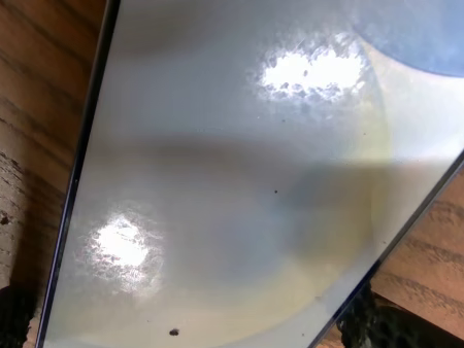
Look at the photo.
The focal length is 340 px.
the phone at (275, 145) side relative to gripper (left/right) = Right.
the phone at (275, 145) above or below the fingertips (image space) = Above.
